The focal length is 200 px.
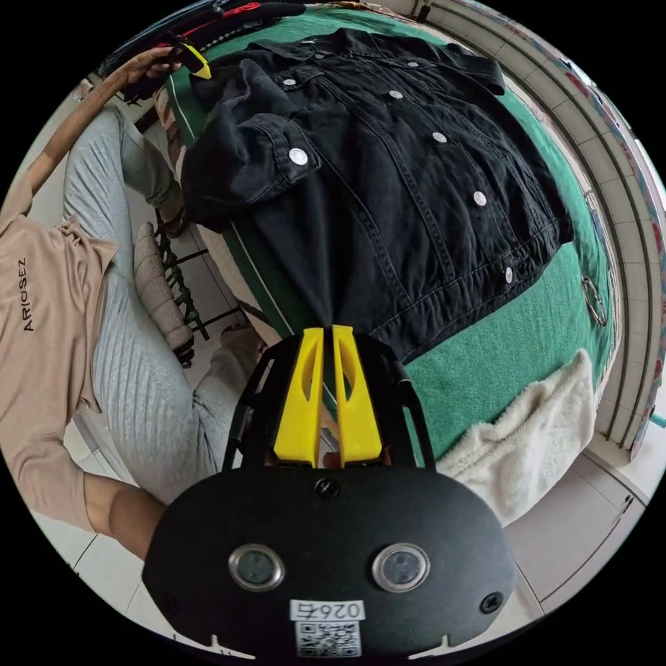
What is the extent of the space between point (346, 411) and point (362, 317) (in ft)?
0.383

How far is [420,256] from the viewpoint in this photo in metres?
0.178

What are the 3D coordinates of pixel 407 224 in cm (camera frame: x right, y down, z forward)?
(7.3, -10.7, 17.4)

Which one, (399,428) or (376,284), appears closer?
(399,428)

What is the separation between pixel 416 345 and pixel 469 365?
0.298 ft

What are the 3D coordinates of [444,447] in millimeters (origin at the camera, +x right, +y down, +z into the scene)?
(155, 159, 227)

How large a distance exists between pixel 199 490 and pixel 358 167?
0.785 feet

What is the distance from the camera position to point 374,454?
0.058 meters

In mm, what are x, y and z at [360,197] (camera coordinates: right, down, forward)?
(25, -123, 158)

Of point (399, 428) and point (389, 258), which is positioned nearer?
point (399, 428)

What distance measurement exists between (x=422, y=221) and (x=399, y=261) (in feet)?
0.182

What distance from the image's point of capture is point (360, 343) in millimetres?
104

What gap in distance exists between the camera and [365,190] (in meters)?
0.156

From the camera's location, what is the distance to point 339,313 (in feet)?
0.572

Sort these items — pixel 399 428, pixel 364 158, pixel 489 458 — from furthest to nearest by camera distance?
pixel 489 458
pixel 364 158
pixel 399 428

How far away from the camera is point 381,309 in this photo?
0.180 metres

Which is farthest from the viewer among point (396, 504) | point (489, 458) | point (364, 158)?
point (489, 458)

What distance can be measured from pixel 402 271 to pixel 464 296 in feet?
0.260

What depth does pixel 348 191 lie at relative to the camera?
15.6cm

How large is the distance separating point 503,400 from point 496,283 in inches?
6.79

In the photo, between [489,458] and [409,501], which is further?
[489,458]

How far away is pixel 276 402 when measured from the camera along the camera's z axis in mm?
75

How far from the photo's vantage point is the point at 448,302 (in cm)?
18.9
